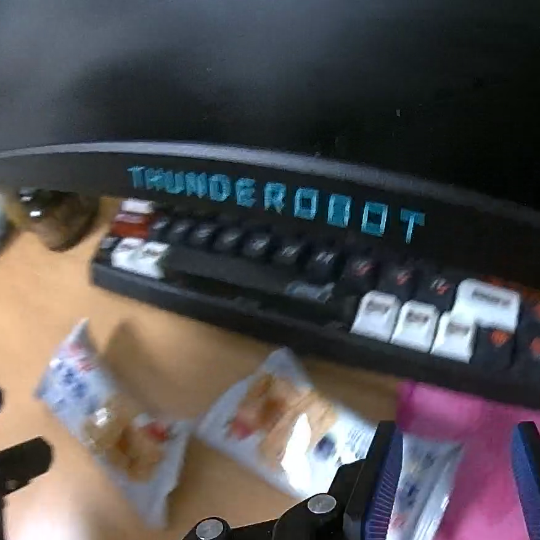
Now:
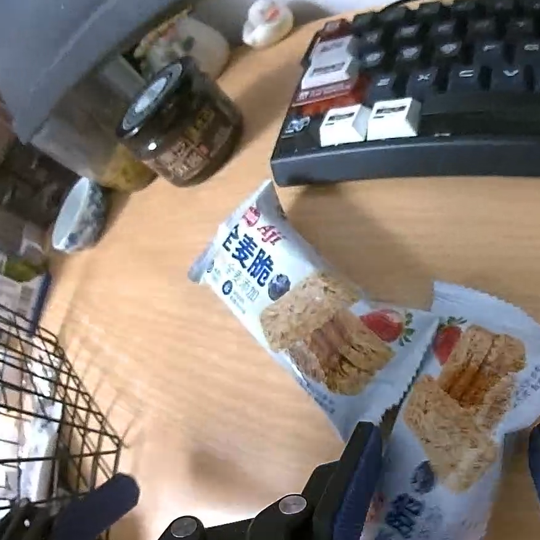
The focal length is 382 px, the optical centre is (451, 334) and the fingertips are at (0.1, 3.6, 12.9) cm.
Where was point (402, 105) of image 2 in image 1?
[160, 250]
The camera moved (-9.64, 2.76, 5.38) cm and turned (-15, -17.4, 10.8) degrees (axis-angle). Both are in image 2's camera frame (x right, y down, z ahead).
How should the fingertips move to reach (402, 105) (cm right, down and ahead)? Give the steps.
Match in image 1: (160, 250)
Lens distortion: too large to triangulate
Depth by eye ≈ 13.3 cm
Right of the camera ≈ -2.0 cm
Down from the camera ≈ -9.2 cm
Offset = (right, down, depth) − fingertips = (-2.0, -9.2, 13.3) − (0.1, 3.6, 12.9) = (-2.1, -12.8, 0.4) cm
Would the fingertips close on that exact spot? no
